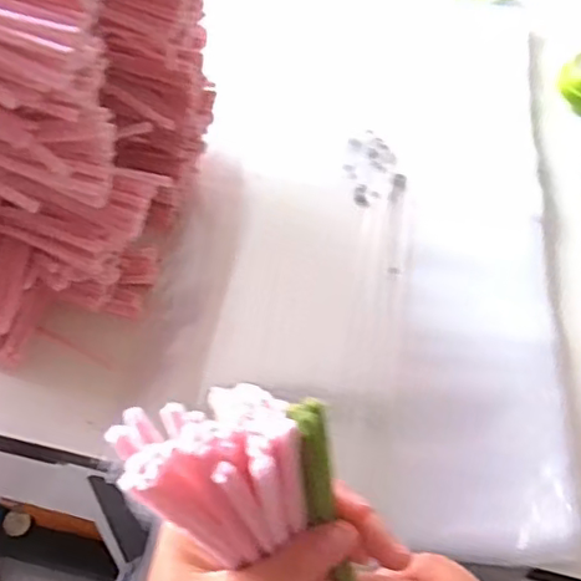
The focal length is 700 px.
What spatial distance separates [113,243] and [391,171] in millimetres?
285

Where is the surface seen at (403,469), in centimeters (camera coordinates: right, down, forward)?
(8.2, 13.0, 50.7)

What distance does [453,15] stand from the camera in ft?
2.77

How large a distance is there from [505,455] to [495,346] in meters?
0.09

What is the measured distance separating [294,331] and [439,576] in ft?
0.91

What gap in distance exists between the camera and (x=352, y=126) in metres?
0.71

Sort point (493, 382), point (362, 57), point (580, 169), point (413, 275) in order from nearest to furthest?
point (493, 382), point (413, 275), point (580, 169), point (362, 57)

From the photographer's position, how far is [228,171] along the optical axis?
65.4 centimetres

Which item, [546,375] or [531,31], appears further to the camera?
[531,31]

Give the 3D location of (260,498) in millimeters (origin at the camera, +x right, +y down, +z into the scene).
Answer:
(-10, 67, 220)

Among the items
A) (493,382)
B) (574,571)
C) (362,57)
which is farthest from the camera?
(362,57)

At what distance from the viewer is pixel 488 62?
80.6 centimetres

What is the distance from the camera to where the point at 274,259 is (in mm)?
604

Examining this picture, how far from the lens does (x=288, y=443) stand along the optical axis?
21.4 centimetres

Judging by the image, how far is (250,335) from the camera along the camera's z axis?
558 millimetres

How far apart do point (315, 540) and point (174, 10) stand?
1.259ft

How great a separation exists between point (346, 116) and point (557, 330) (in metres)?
0.29

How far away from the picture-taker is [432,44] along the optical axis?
0.81m

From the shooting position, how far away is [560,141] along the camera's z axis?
2.406ft

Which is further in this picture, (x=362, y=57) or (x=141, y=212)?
(x=362, y=57)

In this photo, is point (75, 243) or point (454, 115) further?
point (454, 115)

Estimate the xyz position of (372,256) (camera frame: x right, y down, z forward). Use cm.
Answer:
(7.0, -2.8, 61.5)

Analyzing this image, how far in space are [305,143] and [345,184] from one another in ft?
0.22
